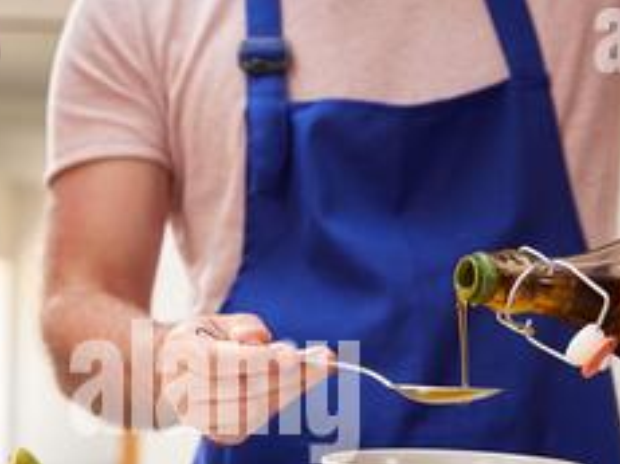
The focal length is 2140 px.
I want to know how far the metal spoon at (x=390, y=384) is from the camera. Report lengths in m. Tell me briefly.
Roughly 1.28 m.

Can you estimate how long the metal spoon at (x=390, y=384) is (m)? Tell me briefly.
Somewhere around 0.19 m.

